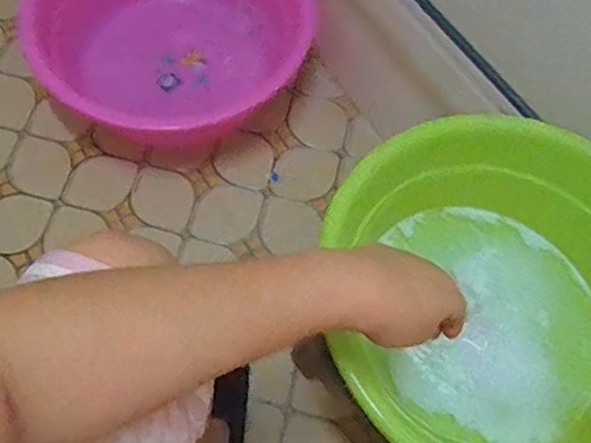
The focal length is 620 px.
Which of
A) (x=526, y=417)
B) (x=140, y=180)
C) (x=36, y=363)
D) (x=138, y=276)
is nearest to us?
(x=36, y=363)

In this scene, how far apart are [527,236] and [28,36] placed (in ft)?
2.599

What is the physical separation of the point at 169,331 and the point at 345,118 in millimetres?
757

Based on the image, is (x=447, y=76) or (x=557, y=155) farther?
(x=447, y=76)

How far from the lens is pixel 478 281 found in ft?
2.181

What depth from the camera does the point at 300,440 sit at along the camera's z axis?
2.755ft

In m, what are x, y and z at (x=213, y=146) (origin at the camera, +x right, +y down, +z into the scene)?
(-0.137, -0.125, 1.012)

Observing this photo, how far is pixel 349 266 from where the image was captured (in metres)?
0.392

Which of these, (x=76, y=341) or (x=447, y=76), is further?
(x=447, y=76)

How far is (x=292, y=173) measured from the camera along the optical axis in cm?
101.0

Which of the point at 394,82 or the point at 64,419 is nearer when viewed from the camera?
the point at 64,419

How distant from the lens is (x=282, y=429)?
84.1 centimetres

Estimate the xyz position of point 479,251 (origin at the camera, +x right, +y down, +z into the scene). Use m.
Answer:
(0.192, 0.030, 0.679)

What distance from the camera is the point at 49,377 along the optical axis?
334mm

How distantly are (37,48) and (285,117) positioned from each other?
0.426 meters

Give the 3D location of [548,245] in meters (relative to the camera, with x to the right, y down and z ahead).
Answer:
(0.262, 0.024, 0.681)

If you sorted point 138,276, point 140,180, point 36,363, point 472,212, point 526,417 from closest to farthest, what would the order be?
point 36,363, point 138,276, point 526,417, point 472,212, point 140,180

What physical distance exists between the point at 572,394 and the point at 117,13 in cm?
87.7

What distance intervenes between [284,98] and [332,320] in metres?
0.734

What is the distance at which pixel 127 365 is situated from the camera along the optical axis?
350 millimetres

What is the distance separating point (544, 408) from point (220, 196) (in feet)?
1.842

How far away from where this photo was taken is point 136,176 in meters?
0.985

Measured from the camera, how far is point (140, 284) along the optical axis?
375mm
